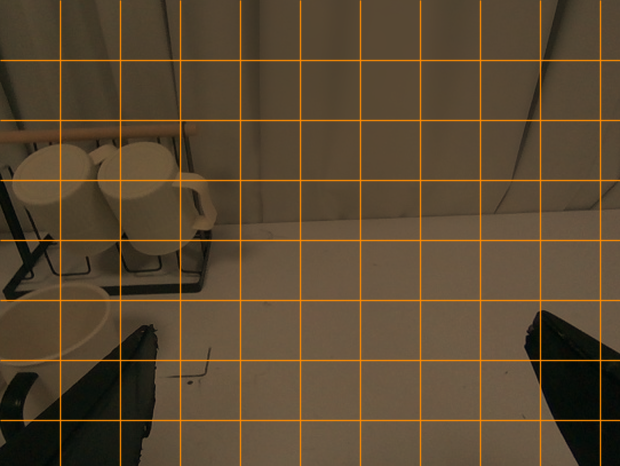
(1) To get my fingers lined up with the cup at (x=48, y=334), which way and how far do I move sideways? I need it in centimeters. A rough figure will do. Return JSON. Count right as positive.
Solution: {"right_cm": -22}
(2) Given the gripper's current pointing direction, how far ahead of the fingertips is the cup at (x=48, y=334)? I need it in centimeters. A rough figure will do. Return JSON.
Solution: {"result_cm": 22}
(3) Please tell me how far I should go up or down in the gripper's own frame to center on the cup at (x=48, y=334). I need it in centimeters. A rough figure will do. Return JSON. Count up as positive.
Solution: {"up_cm": -21}
